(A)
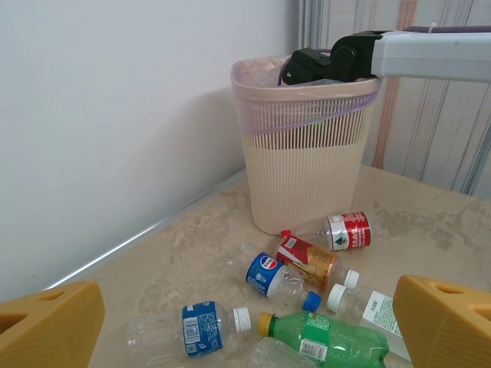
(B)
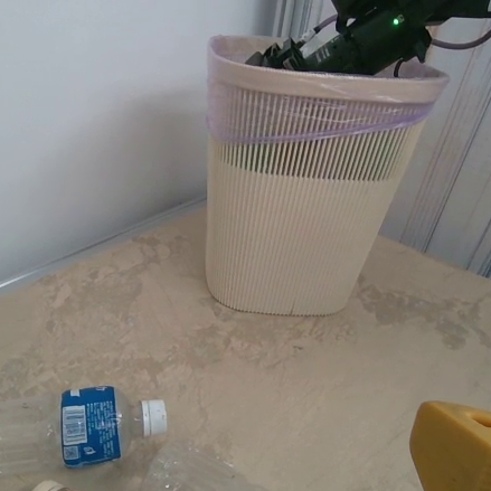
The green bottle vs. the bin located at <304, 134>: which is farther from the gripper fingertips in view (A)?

The bin.

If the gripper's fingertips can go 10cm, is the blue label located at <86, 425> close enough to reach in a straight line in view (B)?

No.

